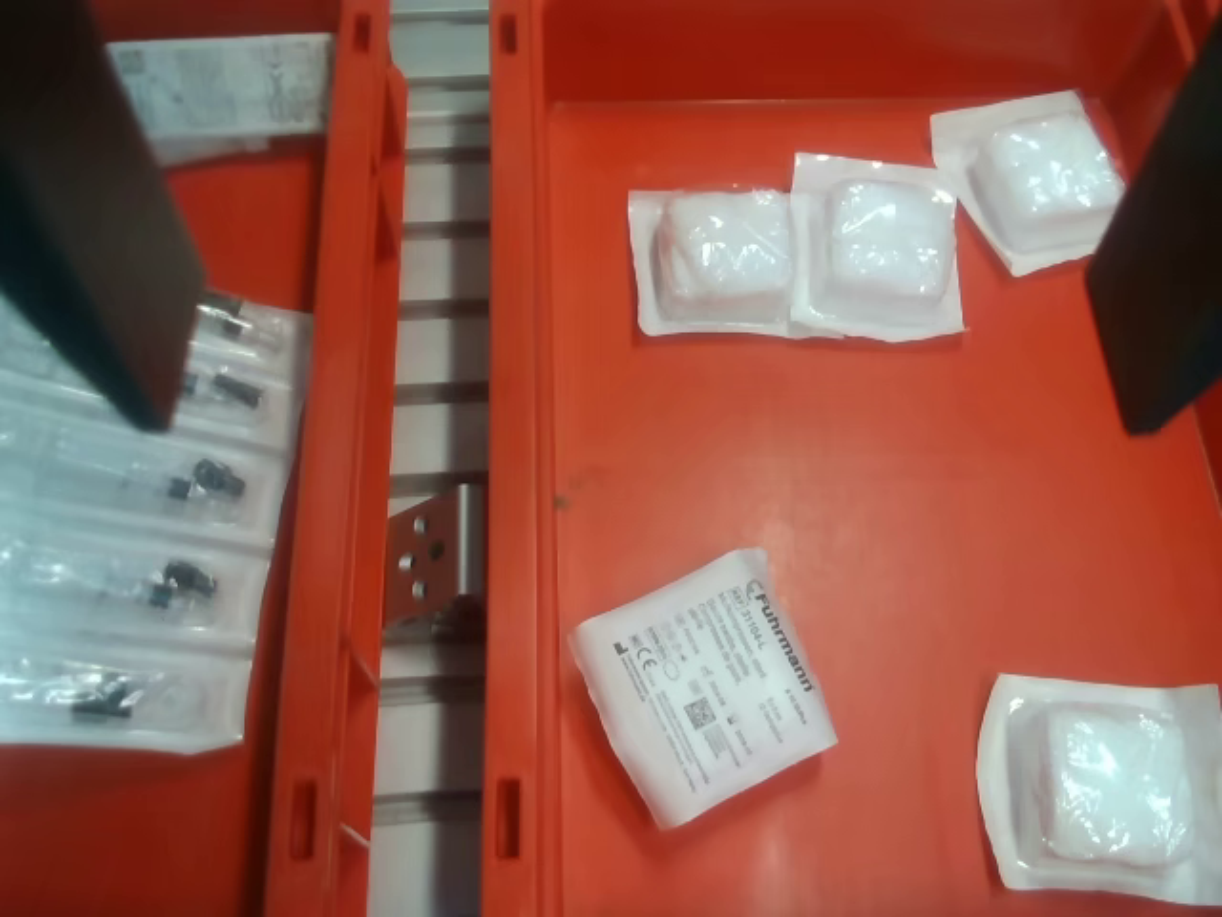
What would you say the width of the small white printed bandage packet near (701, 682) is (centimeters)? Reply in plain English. Close to 7.1 cm.
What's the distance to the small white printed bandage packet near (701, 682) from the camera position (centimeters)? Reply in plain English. The camera is 38.4 cm from the small white printed bandage packet near (701, 682).
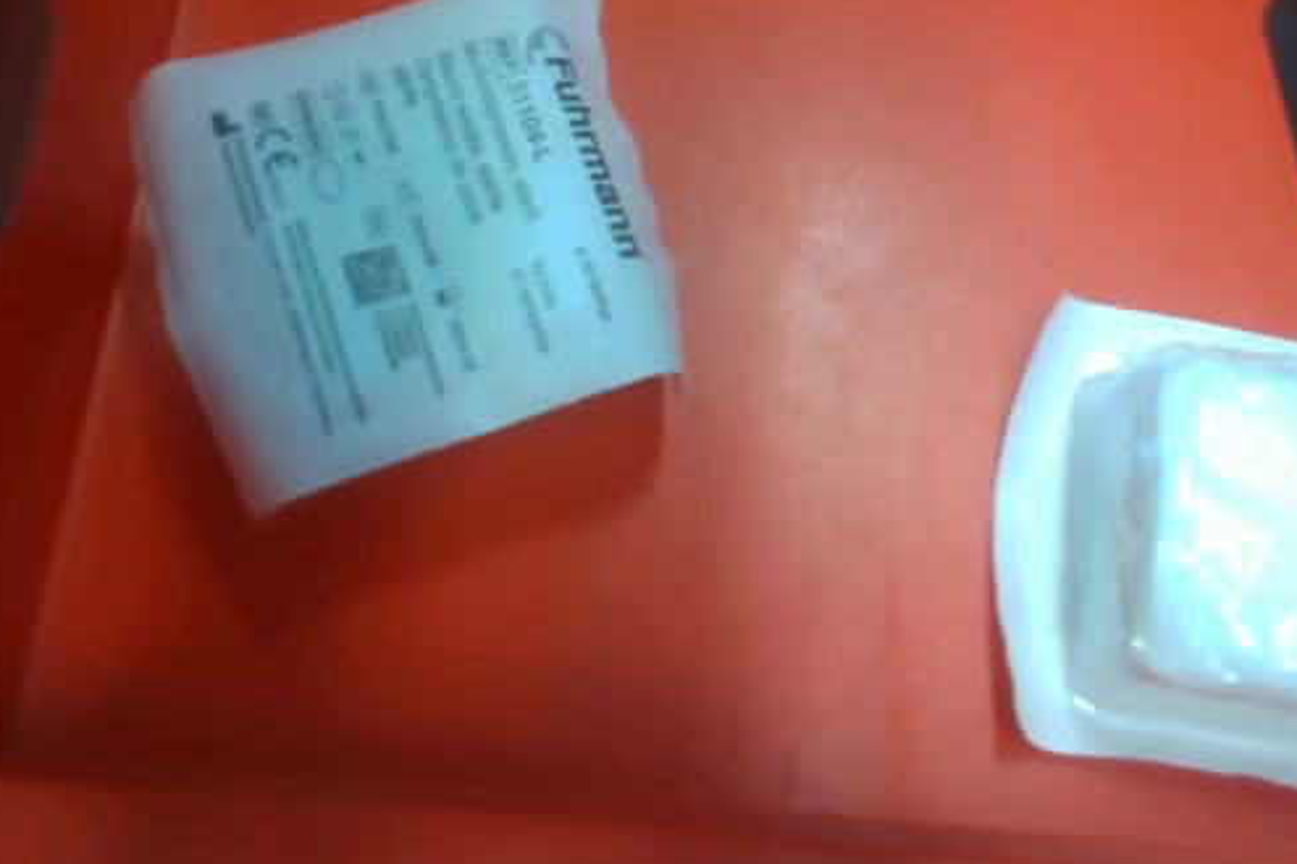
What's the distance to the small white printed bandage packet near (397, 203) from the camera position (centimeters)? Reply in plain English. The camera is 23.7 cm from the small white printed bandage packet near (397, 203).
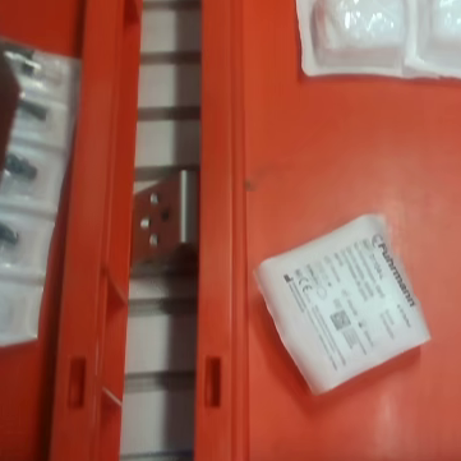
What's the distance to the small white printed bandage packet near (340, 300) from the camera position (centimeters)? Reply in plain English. The camera is 38.7 cm from the small white printed bandage packet near (340, 300).
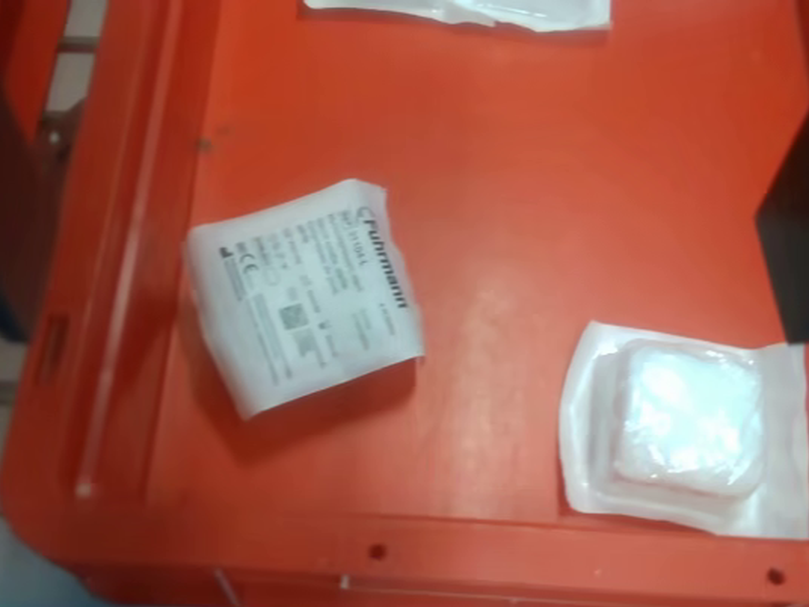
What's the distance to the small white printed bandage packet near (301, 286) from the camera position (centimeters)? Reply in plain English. The camera is 31.5 cm from the small white printed bandage packet near (301, 286).
